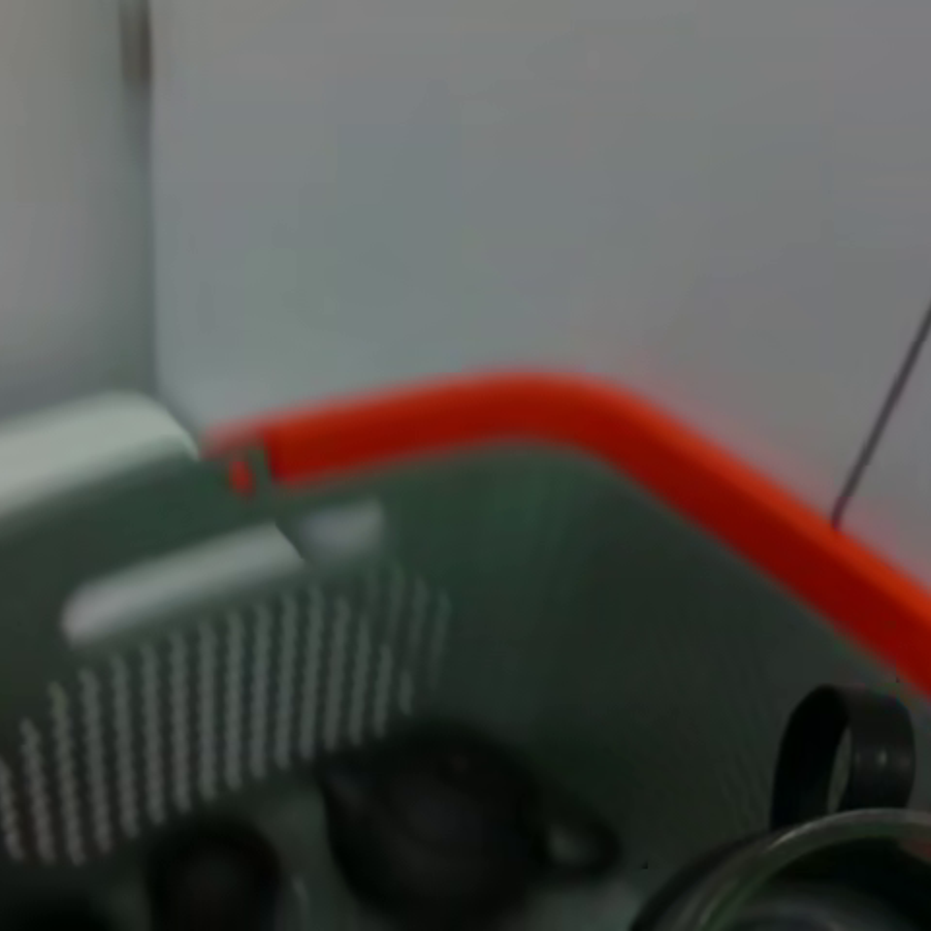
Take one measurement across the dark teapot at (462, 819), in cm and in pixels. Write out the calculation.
True size ≈ 9.0 cm
Edge pixels: (340, 868), (540, 789)
Size in the image = √((540 − 340)² + (868 − 789)²) = 215 px
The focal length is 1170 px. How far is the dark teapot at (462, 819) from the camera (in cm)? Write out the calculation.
Distance from the camera = focal length × true size ÷ size in the image = 1170 × 9.0 ÷ 215 = 49.0 cm
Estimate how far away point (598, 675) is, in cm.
46.2
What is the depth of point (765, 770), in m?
0.407
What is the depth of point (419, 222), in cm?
49.0
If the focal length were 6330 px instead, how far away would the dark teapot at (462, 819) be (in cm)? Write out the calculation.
Distance from the camera = focal length × true size ÷ size in the image = 6330 × 9.0 ÷ 215 = 265.0 cm
